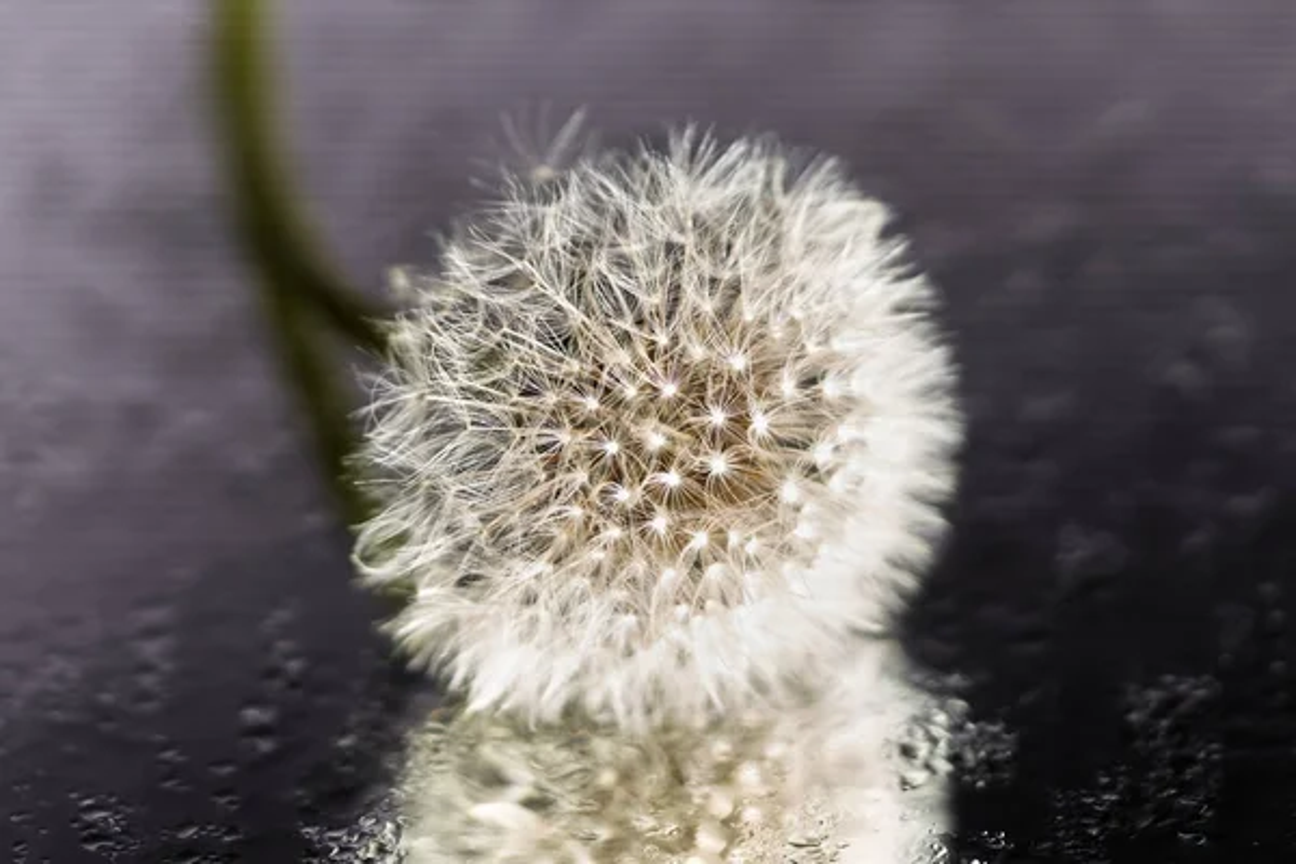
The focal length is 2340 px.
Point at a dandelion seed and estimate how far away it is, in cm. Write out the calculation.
Location: (655, 433)
Edge pixels: (409, 653), (884, 221)
Span in pixels = sqrt((884 - 409)^2 + (653 - 221)^2) = 642 px
Real span: about 4.3 cm
Depth = focal length * real span / span in pixels = 2340 * 4.3 / 642 = 15.7 cm
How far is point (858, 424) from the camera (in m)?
0.16
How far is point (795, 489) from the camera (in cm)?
15.5
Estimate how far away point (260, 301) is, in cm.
18.5
